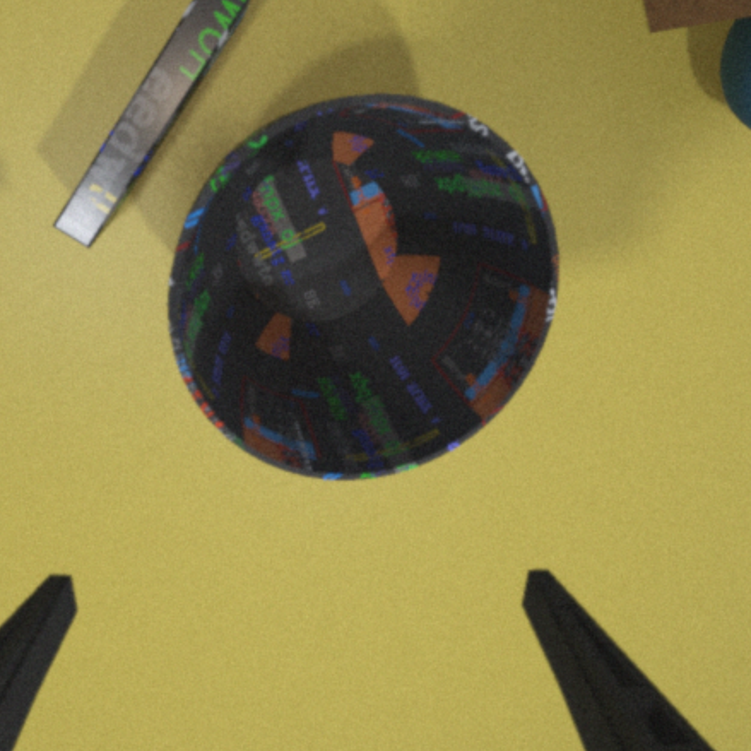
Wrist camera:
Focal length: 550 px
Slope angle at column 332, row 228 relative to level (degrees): 0 deg
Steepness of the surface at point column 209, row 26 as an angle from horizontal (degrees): 0 deg
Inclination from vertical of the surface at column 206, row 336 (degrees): 8 deg
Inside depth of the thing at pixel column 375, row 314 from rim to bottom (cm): 6.9 cm
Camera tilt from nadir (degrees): 31 deg
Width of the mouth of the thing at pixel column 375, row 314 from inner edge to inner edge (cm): 8.4 cm
